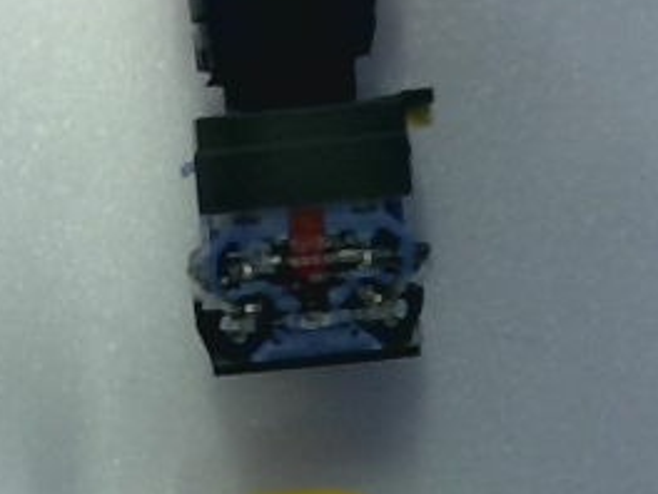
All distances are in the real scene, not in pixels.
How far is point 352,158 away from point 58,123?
58mm

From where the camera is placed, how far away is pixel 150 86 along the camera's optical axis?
203mm

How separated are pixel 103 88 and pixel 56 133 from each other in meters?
0.011

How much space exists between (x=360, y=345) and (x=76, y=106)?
0.221 feet

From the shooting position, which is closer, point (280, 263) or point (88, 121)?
point (280, 263)

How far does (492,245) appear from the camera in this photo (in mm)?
209

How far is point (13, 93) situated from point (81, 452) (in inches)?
2.55

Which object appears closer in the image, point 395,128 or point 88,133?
point 395,128

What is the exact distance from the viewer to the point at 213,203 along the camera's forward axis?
0.173m

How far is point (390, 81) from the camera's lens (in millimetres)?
206

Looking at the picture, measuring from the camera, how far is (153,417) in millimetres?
205

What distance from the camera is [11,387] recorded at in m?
0.202

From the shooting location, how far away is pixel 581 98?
0.209 m

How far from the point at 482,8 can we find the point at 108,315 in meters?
0.084

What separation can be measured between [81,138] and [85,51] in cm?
1.5

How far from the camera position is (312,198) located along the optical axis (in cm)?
17.5

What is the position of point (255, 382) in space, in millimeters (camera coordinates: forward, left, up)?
(206, 13, -24)

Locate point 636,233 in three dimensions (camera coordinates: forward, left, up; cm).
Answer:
(21.1, -5.4, 0.2)

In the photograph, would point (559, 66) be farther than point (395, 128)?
Yes

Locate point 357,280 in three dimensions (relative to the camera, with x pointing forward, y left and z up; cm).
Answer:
(17.7, -0.4, -0.5)

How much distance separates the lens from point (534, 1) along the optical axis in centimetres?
20.8
